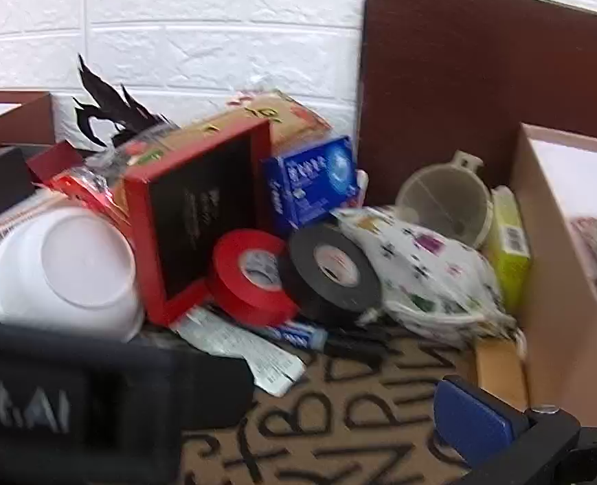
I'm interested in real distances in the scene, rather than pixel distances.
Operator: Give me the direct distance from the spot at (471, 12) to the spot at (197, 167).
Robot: 11.9 inches
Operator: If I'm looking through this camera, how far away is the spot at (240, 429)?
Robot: 11.3 inches
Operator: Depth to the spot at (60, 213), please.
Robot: 12.1 inches
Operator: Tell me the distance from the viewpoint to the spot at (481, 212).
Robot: 17.1 inches
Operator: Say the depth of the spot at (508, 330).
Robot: 12.9 inches
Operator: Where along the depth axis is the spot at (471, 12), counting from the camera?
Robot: 16.8 inches
